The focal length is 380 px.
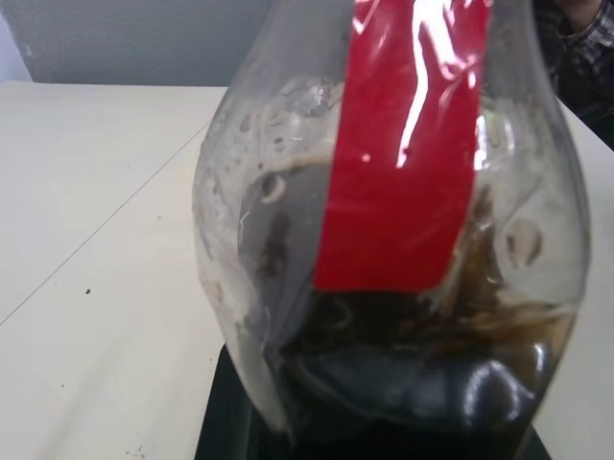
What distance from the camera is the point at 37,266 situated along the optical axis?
24.0 cm

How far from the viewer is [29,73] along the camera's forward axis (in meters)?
0.650

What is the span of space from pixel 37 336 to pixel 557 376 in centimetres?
24.5

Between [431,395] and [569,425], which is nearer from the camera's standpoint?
[431,395]

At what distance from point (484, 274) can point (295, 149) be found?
3.97 inches

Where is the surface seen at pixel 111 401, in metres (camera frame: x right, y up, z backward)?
(-0.087, -0.075, -0.168)

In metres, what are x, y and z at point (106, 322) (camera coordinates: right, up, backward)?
(-0.110, -0.049, -0.207)

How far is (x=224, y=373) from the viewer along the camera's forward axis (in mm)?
73

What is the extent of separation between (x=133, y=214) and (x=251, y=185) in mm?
154

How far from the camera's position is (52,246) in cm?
25.7

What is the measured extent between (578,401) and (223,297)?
164 millimetres

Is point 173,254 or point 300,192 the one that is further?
point 173,254

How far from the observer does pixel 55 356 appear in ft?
0.618

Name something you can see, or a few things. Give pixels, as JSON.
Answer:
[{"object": "bottle", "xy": [393, 240]}]

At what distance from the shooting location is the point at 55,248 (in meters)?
0.256

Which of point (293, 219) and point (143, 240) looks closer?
point (293, 219)

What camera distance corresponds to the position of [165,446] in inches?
5.94

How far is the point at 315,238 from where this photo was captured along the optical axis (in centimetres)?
15.1
